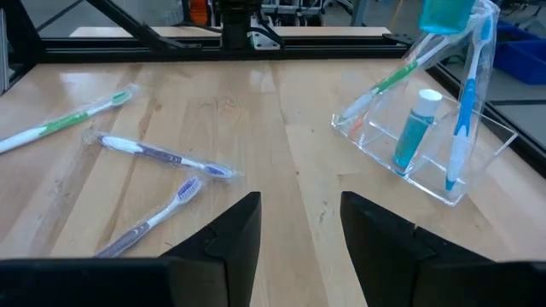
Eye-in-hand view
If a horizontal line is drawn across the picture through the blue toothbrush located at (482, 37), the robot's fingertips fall below it.
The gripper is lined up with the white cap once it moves 5.7 inches to the right and 0.5 inches up.
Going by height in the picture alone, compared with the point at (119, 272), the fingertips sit higher.
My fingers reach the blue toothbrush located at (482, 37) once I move 7.5 inches to the right, 2.7 inches up and 7.6 inches forward.
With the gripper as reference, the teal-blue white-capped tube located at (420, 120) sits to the right.
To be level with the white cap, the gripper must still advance 7.0 inches.
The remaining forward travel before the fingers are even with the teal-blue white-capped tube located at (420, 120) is 7.2 inches.
